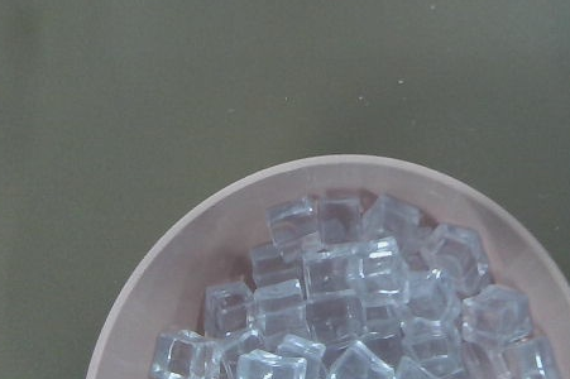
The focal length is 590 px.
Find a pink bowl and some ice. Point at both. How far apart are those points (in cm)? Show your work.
Pink bowl: pixel (201, 253), depth ≈ 26.2 cm
Ice: pixel (187, 356), depth ≈ 26.6 cm
Offset in the image plane ≈ 4.9 cm
Depth offset = 26.6 - 26.2 = 0.4 cm
Distance = √(offset in the image plane² + depth offset²) = √(4.9² + 0.4²) = 4.9 cm
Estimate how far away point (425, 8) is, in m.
0.353
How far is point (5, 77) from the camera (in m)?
0.334
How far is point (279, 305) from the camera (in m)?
0.269
